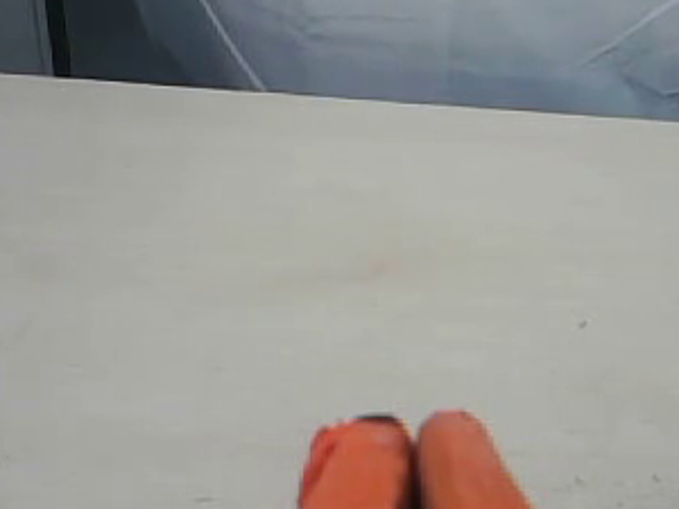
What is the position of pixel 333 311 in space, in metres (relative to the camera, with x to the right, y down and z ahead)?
(-0.002, 0.024, 0.478)

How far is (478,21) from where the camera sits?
2.265ft

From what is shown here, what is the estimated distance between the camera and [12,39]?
1.06 m

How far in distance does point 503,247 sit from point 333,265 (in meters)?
0.08

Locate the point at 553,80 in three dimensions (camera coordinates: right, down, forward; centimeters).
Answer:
(13.8, -11.2, 70.6)

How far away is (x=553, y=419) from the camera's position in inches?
16.58

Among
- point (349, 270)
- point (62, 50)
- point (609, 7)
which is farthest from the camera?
point (62, 50)

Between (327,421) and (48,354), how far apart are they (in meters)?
0.12

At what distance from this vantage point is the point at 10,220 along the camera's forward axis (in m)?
0.54

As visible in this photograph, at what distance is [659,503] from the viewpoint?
385 mm

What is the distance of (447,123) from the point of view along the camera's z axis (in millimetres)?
647

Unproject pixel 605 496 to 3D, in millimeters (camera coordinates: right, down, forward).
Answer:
(92, 84, 387)

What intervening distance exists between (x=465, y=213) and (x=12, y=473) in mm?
257

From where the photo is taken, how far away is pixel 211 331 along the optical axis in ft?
1.52

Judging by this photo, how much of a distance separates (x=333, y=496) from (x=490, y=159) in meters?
0.52

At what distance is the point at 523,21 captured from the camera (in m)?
0.69

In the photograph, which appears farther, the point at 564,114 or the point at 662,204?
the point at 564,114

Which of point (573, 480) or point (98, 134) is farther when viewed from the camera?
point (98, 134)

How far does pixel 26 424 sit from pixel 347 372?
12.0 cm

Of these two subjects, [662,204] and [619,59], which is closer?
[662,204]

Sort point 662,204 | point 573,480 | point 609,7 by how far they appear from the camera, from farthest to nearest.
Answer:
point 609,7, point 662,204, point 573,480

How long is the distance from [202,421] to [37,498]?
6.3cm

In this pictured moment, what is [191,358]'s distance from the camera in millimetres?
448
